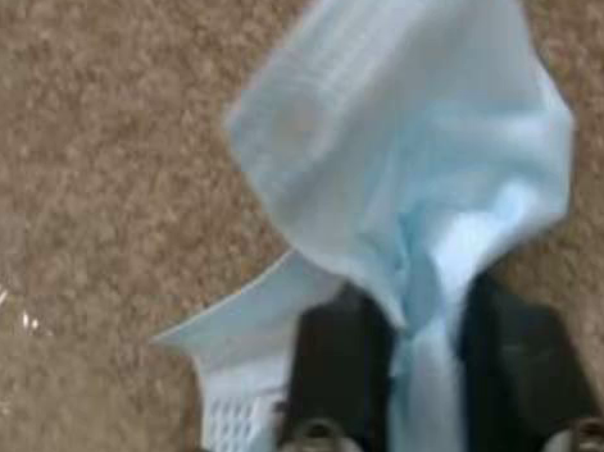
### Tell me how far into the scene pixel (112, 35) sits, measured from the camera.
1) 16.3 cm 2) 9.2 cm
1

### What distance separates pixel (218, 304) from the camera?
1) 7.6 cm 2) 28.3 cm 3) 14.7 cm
3

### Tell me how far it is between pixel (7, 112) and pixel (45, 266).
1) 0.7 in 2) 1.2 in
2

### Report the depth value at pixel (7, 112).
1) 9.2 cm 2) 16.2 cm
2

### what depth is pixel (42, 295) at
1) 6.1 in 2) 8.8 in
1

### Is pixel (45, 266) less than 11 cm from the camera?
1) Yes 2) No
2

